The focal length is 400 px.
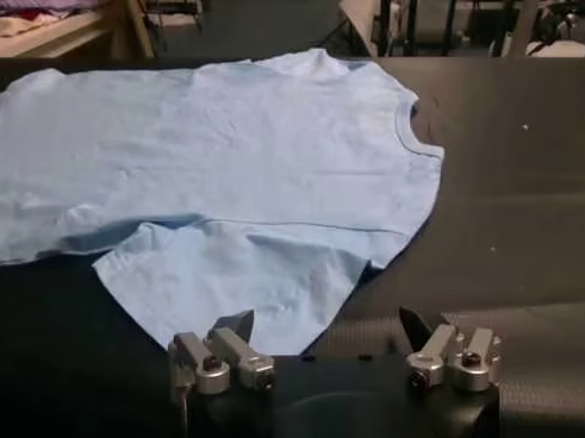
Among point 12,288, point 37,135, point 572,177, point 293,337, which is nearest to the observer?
point 293,337

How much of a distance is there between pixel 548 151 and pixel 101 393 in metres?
0.451

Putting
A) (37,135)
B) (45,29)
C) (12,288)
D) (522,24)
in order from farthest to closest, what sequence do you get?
(522,24)
(45,29)
(37,135)
(12,288)

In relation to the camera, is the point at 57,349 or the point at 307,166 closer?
the point at 57,349

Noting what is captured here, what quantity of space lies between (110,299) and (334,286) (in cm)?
15.0

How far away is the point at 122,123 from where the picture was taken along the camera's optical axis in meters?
0.453

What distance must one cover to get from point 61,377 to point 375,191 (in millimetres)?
265

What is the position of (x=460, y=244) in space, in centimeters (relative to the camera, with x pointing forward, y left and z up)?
(29.5, -12.8, -1.9)

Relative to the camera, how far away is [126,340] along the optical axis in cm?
24.2

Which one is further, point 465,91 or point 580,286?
point 465,91

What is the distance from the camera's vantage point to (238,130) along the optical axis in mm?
438

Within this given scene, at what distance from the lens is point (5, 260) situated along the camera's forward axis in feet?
0.968

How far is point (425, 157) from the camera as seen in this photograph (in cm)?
39.2

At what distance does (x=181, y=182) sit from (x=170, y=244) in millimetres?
85

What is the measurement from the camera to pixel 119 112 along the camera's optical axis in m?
0.474

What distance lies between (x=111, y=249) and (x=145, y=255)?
0.036 meters

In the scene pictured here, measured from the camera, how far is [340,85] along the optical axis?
529 mm

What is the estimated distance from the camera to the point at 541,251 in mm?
286

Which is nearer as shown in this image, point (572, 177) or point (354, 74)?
point (572, 177)

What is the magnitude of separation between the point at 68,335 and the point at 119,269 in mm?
52

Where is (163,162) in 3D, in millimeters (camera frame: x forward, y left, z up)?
(392, 125, 55)

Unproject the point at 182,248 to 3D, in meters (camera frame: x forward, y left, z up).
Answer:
(0.296, 0.081, -0.022)

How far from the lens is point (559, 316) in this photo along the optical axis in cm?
24.1
